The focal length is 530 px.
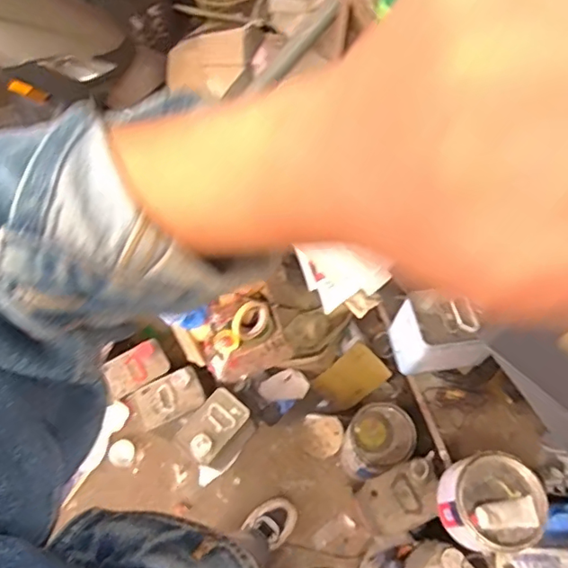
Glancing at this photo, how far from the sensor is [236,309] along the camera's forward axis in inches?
48.45

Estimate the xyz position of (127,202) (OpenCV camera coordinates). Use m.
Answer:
(-0.057, -0.030, 0.194)

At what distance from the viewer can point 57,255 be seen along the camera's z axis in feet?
0.663

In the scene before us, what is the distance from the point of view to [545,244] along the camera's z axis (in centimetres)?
9.1

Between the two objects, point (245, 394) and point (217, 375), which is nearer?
point (217, 375)

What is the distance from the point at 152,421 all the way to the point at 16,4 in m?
1.057

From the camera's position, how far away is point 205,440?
120.0 centimetres

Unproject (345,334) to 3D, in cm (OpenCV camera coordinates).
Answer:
(17.2, 14.2, 148.2)

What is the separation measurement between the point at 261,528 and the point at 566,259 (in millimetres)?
1364

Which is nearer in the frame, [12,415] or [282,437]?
[12,415]

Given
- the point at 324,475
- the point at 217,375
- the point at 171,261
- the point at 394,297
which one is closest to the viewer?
the point at 171,261

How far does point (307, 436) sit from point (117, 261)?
4.357 feet

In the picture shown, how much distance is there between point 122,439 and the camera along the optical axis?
4.706 ft

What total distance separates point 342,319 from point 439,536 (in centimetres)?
56.0

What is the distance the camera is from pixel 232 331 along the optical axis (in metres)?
1.232

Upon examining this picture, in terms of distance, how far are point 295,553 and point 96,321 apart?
1288 millimetres

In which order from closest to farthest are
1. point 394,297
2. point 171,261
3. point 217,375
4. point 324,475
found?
point 171,261 < point 394,297 < point 217,375 < point 324,475

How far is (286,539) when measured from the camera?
134.8 cm

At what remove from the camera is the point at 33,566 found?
0.206 meters

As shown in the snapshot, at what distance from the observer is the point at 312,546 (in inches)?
53.17

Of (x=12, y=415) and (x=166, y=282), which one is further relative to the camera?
(x=12, y=415)

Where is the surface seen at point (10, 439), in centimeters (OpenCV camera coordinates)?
(-12.3, 7.0, 23.9)

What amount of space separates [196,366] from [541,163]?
1237 mm
